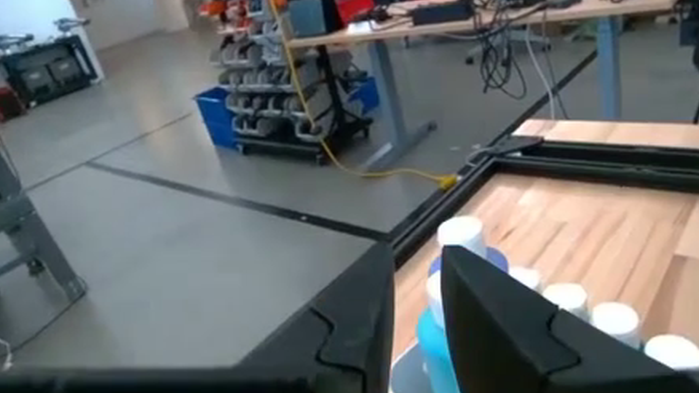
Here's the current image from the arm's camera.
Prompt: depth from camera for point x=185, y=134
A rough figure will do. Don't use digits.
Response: Fifteen feet.

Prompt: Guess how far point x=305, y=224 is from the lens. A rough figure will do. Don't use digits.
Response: Eight feet.

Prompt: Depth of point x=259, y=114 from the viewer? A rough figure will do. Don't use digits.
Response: Eleven feet.

